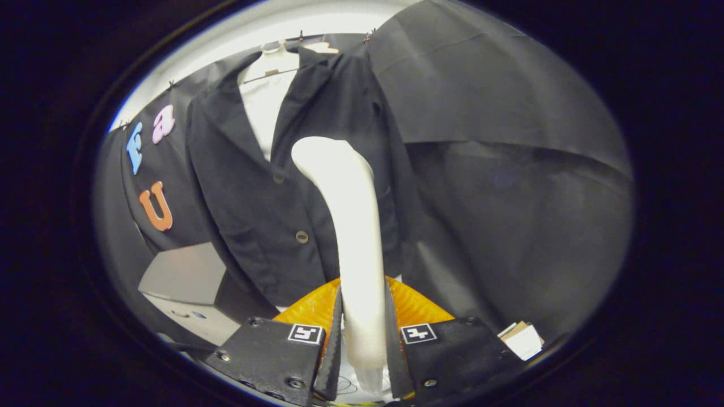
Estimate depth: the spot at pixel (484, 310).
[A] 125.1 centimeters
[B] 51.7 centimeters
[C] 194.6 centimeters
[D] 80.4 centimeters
B

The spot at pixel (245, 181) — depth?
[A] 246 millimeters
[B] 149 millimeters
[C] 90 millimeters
A

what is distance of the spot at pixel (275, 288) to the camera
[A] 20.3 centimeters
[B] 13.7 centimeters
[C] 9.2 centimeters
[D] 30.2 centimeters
D

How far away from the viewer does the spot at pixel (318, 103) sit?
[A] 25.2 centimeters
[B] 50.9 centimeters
A

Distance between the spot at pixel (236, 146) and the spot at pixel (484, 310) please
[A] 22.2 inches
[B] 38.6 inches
B

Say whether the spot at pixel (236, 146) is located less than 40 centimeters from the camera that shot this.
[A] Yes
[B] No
A

